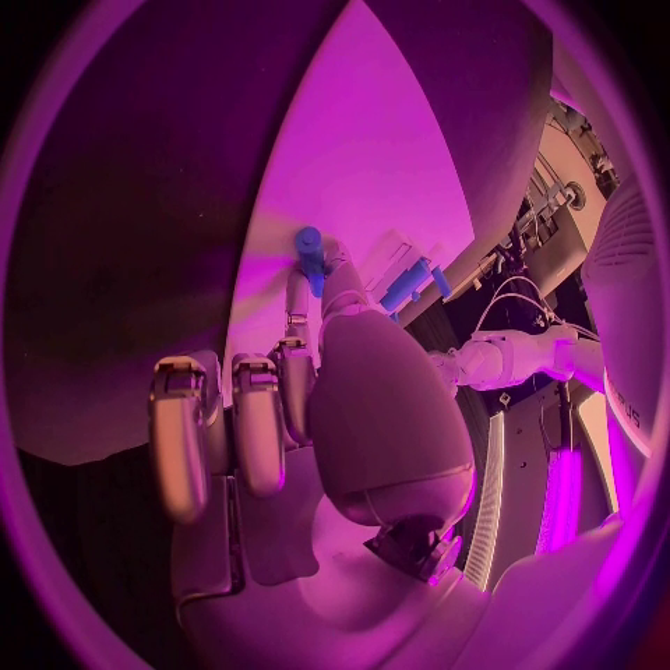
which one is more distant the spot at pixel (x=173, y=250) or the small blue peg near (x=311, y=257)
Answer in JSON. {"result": "small blue peg near (x=311, y=257)"}
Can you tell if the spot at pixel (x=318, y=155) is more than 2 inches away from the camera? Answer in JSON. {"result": true}
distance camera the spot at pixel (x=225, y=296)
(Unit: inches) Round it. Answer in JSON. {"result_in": 4}
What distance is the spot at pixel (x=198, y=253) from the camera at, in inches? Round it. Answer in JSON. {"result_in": 3}
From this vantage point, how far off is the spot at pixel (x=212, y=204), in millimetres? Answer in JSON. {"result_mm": 63}
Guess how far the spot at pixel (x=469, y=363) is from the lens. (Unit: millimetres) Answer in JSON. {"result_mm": 329}
